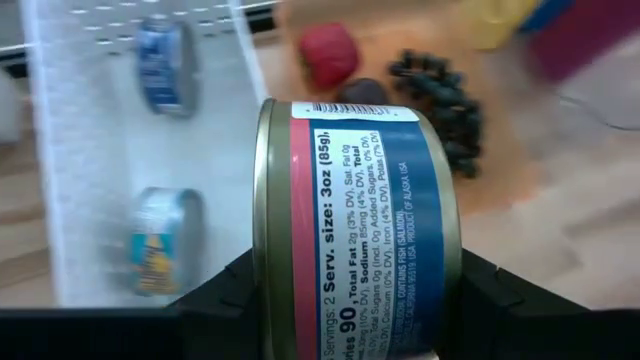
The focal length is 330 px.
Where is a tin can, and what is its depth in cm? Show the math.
Pixel: (358, 250)
Edge pixels: (254, 229), (458, 229)
Apparent size = 458 - 254 = 204 px
Actual size ≈ 4.4 cm
Distance from the camera = focal length * actual size / apparent size = 330 * 4.4 / 204 = 7.1 cm
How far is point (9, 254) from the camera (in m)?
0.29
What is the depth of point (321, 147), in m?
0.07
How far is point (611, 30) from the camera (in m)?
0.31
